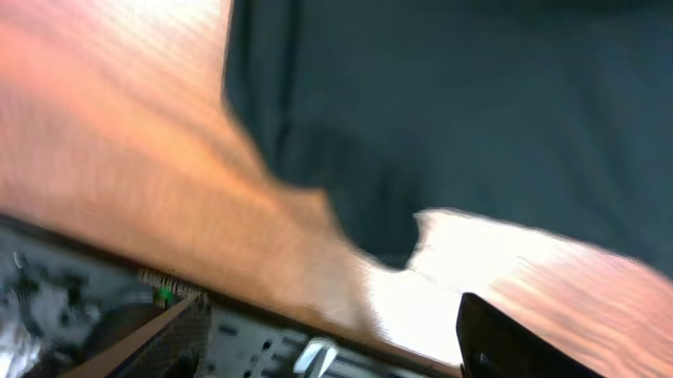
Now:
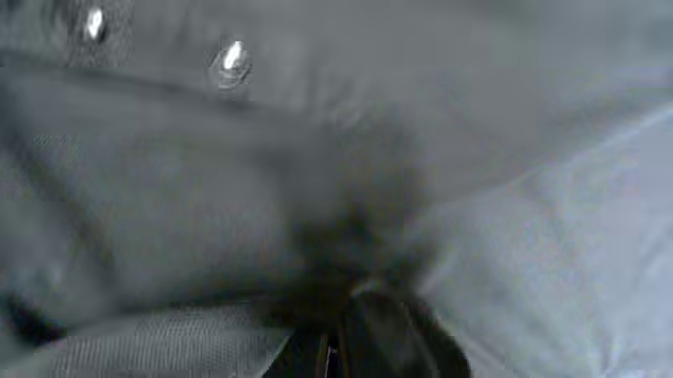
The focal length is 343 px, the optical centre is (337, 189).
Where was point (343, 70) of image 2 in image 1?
out of view
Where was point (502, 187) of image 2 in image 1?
[619, 18]
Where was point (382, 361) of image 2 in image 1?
on the gripper
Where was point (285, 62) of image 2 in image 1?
out of view
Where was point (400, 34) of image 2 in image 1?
out of view
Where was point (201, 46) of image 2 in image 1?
out of view
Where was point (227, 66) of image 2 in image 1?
out of view
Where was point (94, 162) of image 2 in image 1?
out of view
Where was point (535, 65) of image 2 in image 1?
out of view
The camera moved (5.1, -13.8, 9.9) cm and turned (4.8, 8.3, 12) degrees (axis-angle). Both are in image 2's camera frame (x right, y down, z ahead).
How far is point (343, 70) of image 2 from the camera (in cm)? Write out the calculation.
In image 1: out of view, so can't triangulate
Depth by eye ≈ 14.1 cm
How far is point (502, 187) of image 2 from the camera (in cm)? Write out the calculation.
In image 1: (619, 18)
Lens distortion: small
With the camera's turn undone = (619, 18) rotated by (-4.8, -8.3, -12) degrees = (503, 23)
Parallax in y = 23 - 187 = -164 px
Pixels from centre = 23 - 189 = -166 px
Depth = (focal length * move down - pixels from centre * move ahead) / parallax = (343 * (-13.8) - (-166) * 9.9) / (-164) = (-4733.4 - (-1643.4)) / (-164) = -3090 / (-164) = 18.8 cm
